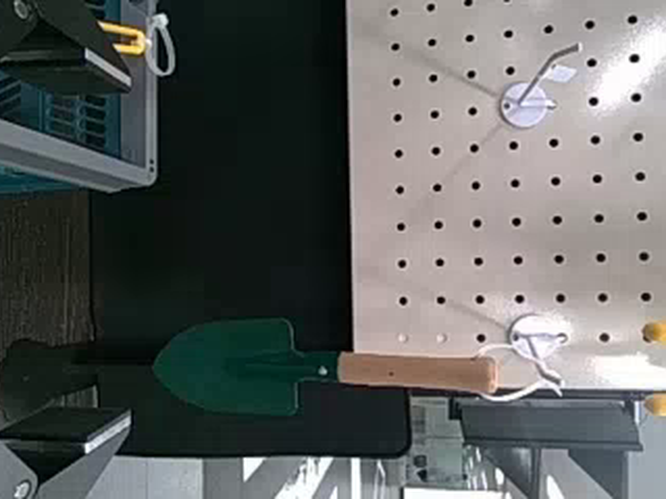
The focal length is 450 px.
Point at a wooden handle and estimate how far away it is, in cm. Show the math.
Location: (463, 375)
Endpoints: (339, 371), (495, 376)
Apparent size = √((495 − 339)² + (376 − 371)²) = 156 px
Physical size ≈ 8.7 cm
Distance from the camera = focal length × physical size / apparent size = 450 × 8.7 / 156 = 25.1 cm
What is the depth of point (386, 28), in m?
0.36
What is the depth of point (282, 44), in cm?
39.9
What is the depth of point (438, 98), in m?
0.35
